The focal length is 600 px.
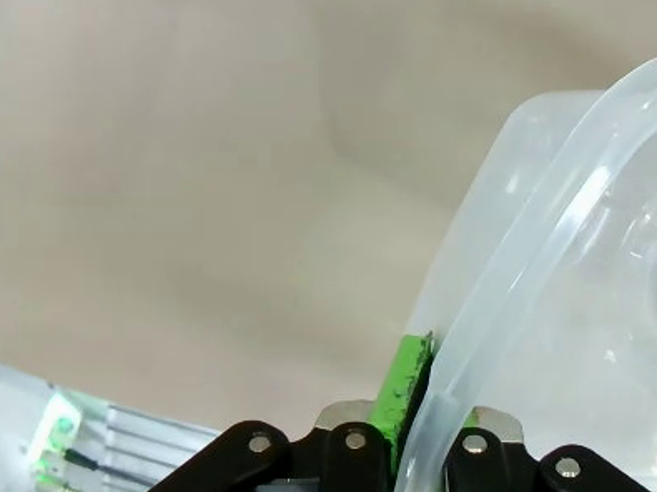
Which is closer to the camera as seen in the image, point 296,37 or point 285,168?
point 296,37

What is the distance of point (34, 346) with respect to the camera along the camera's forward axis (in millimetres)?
353

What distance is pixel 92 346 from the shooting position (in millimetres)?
352

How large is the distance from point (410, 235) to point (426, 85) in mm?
81

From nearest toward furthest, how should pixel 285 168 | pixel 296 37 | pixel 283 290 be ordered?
pixel 296 37 → pixel 285 168 → pixel 283 290

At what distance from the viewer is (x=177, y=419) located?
37.6cm

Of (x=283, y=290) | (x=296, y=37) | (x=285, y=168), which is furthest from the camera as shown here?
(x=283, y=290)

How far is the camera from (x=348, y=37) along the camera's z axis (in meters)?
0.278

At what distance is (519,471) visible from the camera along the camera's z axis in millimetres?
102

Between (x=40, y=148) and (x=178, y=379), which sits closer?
(x=40, y=148)

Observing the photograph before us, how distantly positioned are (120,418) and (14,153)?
13.09 inches

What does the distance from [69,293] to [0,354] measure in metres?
0.080

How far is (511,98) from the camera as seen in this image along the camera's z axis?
291 mm

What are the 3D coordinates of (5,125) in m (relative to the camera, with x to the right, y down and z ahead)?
(-0.177, -0.063, 0.292)

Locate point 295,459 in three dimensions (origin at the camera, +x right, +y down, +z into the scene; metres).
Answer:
(-0.007, 0.040, 0.108)

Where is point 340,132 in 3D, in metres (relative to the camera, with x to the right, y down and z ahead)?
(0.005, -0.057, 0.298)

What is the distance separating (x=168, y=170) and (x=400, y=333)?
0.160 meters

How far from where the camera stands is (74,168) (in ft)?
0.997

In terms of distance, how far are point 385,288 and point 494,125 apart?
0.356 ft

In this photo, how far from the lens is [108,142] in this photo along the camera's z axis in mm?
298

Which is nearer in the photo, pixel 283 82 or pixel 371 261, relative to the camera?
pixel 283 82

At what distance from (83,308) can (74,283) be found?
0.056 feet

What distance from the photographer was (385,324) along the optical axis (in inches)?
13.64
